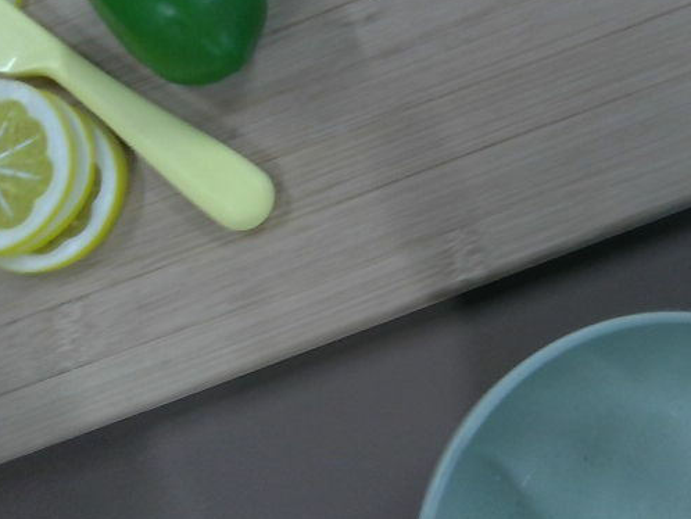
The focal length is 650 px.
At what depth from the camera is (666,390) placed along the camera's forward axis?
0.636 ft

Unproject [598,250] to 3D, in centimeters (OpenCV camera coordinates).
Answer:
(8.9, -0.3, 22.3)

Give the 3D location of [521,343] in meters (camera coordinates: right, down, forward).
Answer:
(0.060, 0.029, 0.219)

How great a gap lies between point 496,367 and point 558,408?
1.07 inches

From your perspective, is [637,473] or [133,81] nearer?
[637,473]

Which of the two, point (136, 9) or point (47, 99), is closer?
point (136, 9)

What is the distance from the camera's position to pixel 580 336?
179 mm

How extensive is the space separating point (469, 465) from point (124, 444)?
0.120 metres

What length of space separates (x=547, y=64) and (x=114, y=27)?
0.144 meters

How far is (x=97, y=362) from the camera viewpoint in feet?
0.719

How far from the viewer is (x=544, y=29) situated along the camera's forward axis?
22.2 cm

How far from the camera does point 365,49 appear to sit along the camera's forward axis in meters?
0.228

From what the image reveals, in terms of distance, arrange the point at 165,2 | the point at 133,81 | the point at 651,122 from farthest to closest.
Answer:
the point at 133,81 → the point at 651,122 → the point at 165,2

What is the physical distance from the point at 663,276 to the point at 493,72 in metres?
0.092

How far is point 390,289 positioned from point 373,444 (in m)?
0.053

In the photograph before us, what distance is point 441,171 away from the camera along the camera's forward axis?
0.715 feet

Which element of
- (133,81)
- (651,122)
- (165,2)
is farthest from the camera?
(133,81)

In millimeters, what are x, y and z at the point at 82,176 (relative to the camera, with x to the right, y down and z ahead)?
(-87, -27, 217)

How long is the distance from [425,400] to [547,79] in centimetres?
11.8

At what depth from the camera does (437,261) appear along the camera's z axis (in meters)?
0.213

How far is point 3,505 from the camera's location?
0.754ft

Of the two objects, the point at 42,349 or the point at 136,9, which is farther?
the point at 42,349

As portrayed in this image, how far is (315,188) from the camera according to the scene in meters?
0.221
